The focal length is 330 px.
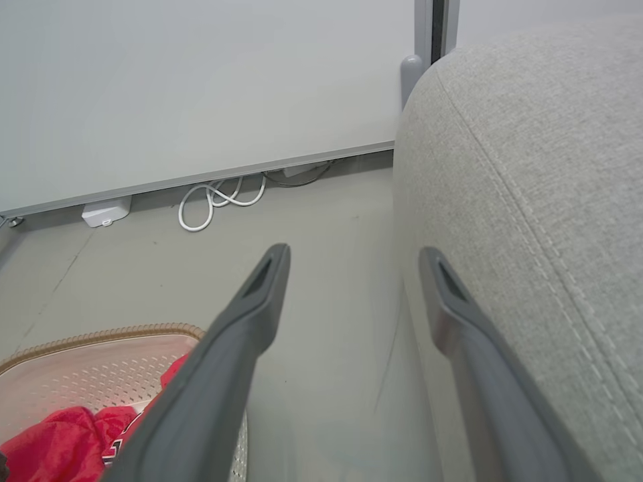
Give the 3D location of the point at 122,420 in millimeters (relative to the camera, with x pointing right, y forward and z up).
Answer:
(-249, 425, -224)

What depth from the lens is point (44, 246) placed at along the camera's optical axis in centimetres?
77.6

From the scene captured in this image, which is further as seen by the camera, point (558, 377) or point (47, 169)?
point (47, 169)

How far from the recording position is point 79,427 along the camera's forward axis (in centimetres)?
39.6

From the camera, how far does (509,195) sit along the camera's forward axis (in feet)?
0.509

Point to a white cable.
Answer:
(220,200)

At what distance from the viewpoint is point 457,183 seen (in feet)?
0.632

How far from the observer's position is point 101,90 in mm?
580

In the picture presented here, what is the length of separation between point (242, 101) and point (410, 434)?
0.588 meters

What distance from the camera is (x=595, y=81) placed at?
0.170 m

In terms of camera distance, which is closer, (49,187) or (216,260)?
(216,260)

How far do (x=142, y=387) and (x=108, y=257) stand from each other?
0.373m

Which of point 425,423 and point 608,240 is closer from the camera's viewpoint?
point 608,240

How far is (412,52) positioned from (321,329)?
489 mm

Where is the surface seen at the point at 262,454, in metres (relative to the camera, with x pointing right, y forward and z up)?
(-0.071, 0.399, -0.259)

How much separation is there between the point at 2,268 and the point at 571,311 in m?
1.017

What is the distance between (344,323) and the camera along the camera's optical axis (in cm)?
49.5

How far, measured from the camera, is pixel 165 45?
53.2 cm
